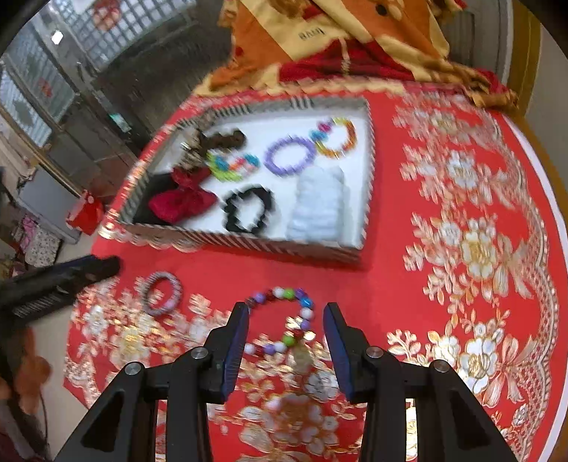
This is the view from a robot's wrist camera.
The spot at [447, 158] sits 228 millimetres from the camera.
The spot at [324, 248] sits 175 millimetres from the camera.
The spot at [159, 364] sits 188 millimetres from the camera.
The spot at [440, 256] sits 176 millimetres from the camera.
The spot at [315, 62] sits 373 millimetres from the camera.
The spot at [310, 243] sits 172 millimetres from the camera.
From the look of it, the spot at [396, 159] is 244 millimetres from the camera.
